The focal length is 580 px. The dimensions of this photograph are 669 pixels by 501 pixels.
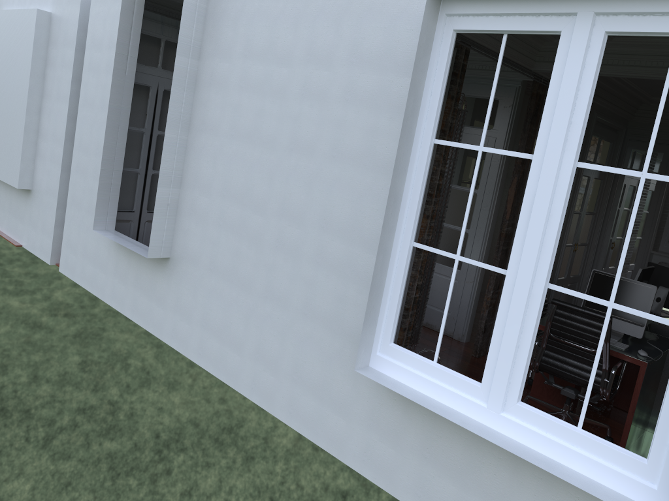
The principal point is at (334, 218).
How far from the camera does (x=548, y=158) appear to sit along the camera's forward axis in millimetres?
2546

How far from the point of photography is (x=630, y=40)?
4.31 m

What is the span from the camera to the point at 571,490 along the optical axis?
2583 mm

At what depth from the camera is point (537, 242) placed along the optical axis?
257cm

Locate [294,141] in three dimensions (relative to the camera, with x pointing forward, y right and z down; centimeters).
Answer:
(379, -26, -51)

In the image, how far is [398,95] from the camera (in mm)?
3252

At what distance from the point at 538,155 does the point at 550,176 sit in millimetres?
115

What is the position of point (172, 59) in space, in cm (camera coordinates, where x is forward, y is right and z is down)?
(653, -182, -179)

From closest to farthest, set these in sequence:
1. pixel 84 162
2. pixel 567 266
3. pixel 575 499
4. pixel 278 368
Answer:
pixel 575 499 → pixel 278 368 → pixel 84 162 → pixel 567 266

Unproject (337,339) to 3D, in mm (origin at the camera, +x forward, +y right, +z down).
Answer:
(3517, 18, 739)

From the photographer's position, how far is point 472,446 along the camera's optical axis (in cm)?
291

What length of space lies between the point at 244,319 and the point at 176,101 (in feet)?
5.75

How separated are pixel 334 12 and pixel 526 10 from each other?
4.39 feet

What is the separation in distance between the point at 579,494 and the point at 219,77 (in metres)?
3.49

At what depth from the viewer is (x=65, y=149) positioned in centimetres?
611

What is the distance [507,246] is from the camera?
566 cm

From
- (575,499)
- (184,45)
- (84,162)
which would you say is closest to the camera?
(575,499)

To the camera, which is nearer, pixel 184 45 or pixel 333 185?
pixel 333 185

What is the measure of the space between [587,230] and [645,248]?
0.73 m

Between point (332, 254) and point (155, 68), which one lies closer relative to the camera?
point (332, 254)

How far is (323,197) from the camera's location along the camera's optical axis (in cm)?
361

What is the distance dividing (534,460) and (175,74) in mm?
3533
